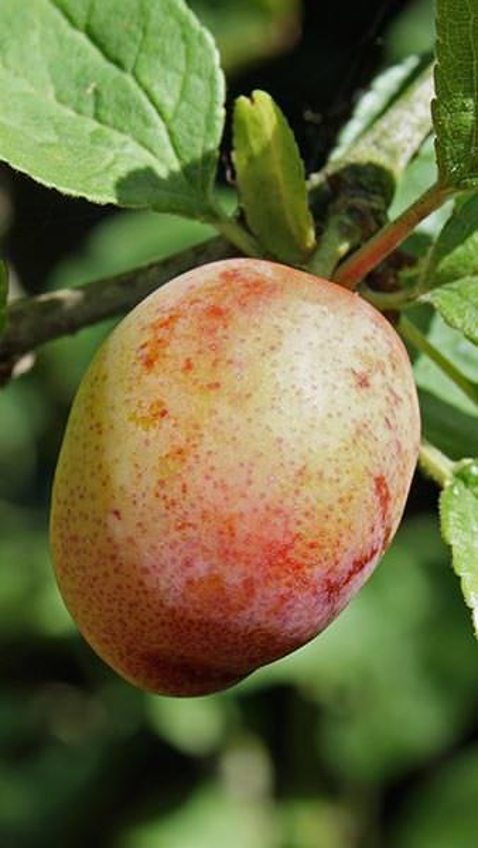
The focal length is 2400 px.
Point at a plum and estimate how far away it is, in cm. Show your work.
Location: (229, 471)
Opposite edges: (132, 679), (323, 280)
Size in pixels = √((323 - 132)² + (679 - 280)²) = 442 px
Real size ≈ 4.7 cm
Depth = focal length × real size / size in pixels = 2400 × 4.7 / 442 = 25.5 cm
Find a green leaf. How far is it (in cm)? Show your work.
Location: (272, 178)
Opposite edges: (253, 92), (293, 262)
Size in pixels = √((293 - 253)² + (262 - 92)²) = 175 px
Real size ≈ 2.0 cm
Depth = focal length × real size / size in pixels = 2400 × 2.0 / 175 = 27.4 cm
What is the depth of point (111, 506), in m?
0.25
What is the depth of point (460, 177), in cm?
26.2
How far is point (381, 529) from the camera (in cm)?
25.8
